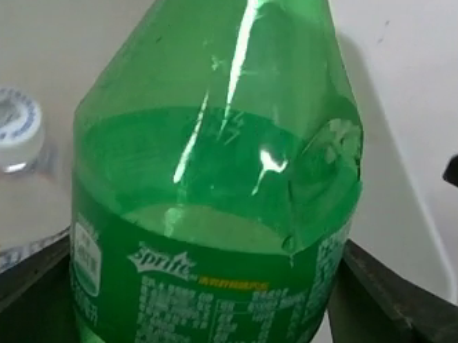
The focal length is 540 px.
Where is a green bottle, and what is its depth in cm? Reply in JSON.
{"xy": [218, 128], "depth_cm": 9.3}
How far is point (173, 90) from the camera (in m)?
0.095
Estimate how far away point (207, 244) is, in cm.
9.5
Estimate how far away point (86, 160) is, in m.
0.101
